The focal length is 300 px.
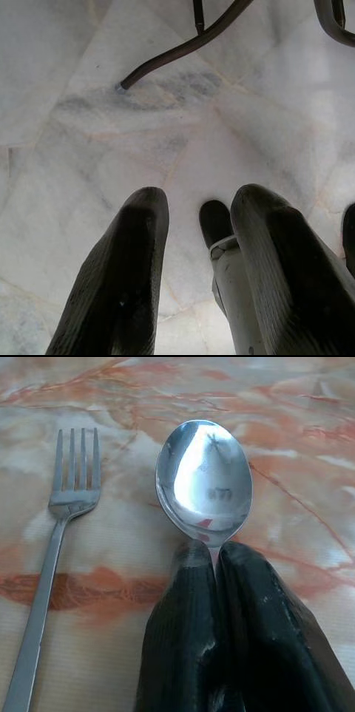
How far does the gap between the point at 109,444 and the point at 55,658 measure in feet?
0.398

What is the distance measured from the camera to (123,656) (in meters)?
0.094

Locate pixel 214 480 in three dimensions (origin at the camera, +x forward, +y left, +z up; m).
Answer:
(0.130, -0.016, 0.024)

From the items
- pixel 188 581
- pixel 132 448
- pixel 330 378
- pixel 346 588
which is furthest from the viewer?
pixel 330 378

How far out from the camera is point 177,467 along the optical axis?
0.128 meters

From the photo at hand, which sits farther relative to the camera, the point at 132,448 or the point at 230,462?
the point at 132,448

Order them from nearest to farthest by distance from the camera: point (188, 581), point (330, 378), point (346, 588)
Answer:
point (188, 581), point (346, 588), point (330, 378)

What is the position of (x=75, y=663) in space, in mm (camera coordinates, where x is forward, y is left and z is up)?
(92, 31, -39)

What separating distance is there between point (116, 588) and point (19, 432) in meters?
0.131

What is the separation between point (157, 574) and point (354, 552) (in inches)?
3.24

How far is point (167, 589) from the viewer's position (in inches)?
3.46

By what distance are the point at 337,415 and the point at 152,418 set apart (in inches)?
5.02

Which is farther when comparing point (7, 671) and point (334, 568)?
point (334, 568)

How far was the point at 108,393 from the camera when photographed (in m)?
0.223

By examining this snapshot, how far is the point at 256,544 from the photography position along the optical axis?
122mm

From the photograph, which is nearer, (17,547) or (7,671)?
(7,671)

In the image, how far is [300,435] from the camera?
183mm

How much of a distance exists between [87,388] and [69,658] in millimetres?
203

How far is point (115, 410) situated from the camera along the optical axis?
20.3cm

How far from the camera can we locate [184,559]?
97mm

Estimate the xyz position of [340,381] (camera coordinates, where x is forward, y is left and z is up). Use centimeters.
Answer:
(24.0, -13.5, 12.7)

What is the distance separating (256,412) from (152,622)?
0.575ft

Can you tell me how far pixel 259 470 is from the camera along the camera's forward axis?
15.6cm
